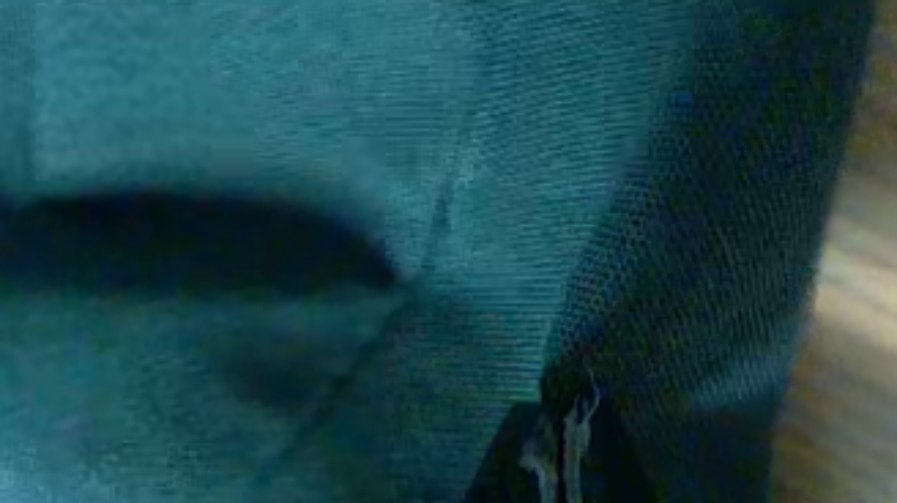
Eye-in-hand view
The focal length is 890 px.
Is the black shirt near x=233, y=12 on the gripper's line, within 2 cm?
No

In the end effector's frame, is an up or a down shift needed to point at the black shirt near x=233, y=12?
Up

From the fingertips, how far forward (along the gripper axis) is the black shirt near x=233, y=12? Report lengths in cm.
3.1 cm

